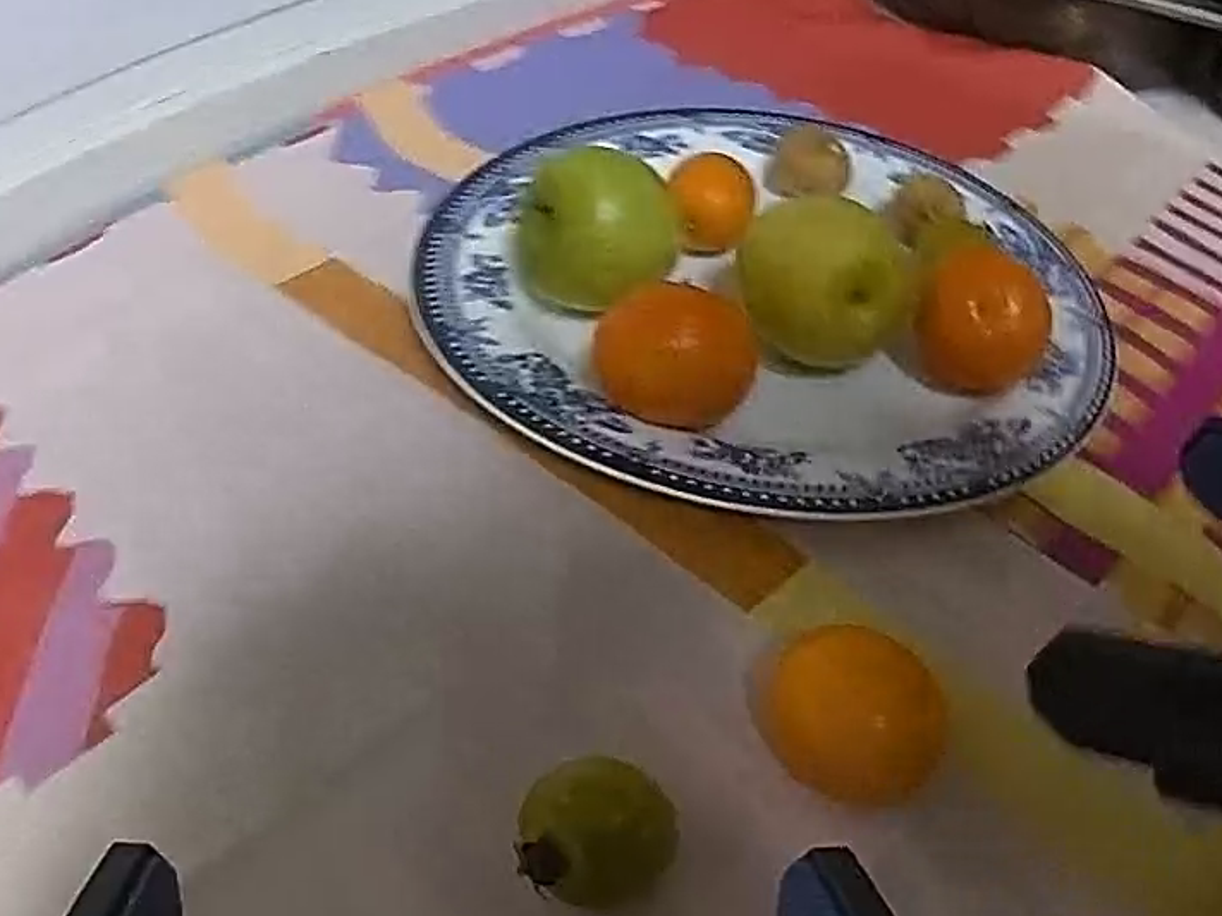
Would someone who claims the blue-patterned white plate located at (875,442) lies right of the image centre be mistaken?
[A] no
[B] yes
[A] no
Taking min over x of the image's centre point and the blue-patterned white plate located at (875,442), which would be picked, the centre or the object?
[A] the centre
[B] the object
[A] the centre
